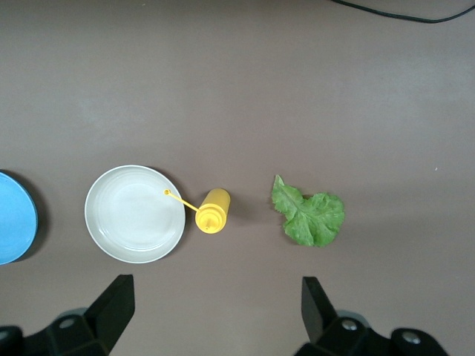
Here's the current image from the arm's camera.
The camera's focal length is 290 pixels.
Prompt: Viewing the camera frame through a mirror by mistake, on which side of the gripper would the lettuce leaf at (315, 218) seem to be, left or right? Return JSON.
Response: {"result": "left"}

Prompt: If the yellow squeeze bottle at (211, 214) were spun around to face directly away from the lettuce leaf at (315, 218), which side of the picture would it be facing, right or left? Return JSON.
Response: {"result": "left"}

